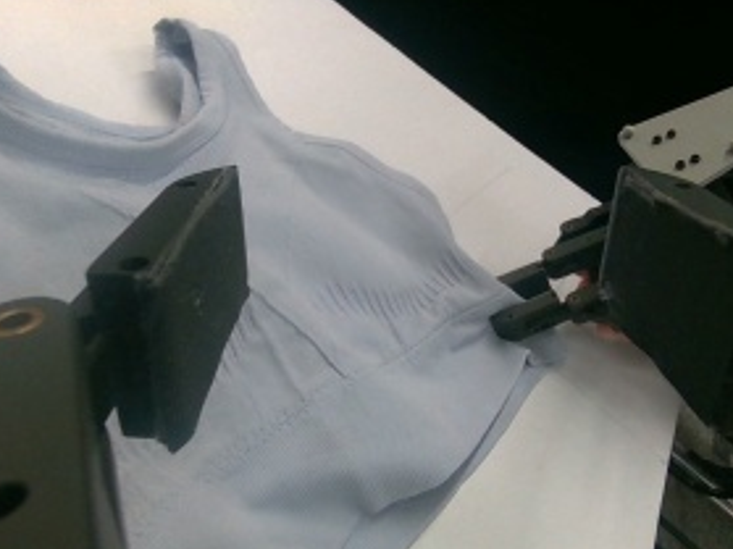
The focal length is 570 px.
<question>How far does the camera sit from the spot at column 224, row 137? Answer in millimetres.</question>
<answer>337 millimetres</answer>
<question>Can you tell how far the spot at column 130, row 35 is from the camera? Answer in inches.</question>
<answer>15.4 inches</answer>
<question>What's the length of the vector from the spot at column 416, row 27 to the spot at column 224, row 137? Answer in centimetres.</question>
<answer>107.8 centimetres</answer>
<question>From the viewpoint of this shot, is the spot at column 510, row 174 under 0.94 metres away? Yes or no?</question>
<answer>yes</answer>
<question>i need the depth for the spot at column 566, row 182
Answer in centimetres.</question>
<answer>52.4 centimetres</answer>
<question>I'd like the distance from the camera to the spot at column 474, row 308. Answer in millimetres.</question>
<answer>339 millimetres</answer>
